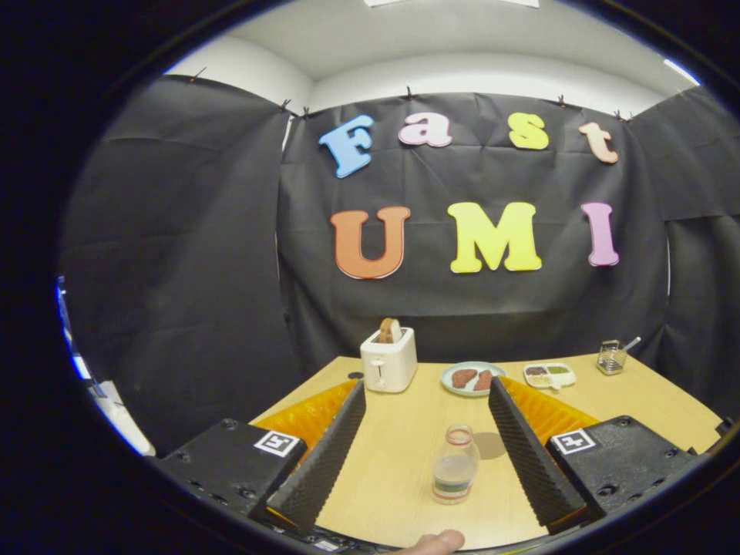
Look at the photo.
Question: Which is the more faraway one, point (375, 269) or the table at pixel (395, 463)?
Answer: point (375, 269)

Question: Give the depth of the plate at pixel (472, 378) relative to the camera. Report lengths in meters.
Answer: 0.604 meters

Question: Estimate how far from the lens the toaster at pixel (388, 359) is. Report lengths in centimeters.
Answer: 63.4 centimeters

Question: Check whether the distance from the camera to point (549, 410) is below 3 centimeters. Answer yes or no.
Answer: no

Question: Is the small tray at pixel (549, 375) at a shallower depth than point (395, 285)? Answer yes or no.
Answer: yes

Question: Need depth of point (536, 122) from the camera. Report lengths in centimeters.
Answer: 75.7 centimeters

